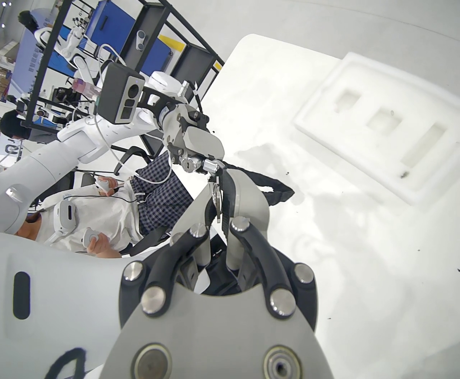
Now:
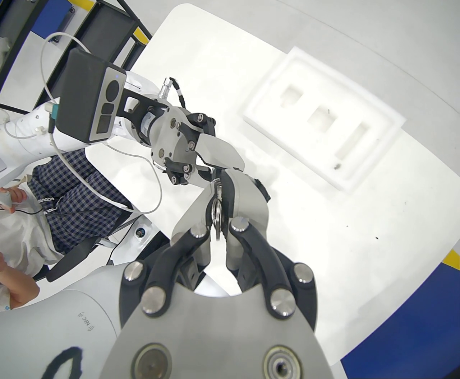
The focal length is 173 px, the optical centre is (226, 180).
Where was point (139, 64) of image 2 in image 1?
[212, 89]
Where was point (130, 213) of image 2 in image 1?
hidden
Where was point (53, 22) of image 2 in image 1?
[156, 64]
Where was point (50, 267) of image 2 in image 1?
[133, 246]
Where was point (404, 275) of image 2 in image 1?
out of view
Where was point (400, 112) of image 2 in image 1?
out of view
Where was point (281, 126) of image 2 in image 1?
[335, 131]
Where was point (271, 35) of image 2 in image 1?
[343, 46]
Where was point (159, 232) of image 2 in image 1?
[217, 233]
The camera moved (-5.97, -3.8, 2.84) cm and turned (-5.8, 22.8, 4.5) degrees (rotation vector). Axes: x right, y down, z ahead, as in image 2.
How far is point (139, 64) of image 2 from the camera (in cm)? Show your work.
In image 1: (212, 89)
Lens distortion: too large to triangulate
Depth by eye ≈ 52.4 cm
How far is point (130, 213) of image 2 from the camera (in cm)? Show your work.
In image 1: hidden, so can't triangulate
Depth by eye ≈ 74.1 cm
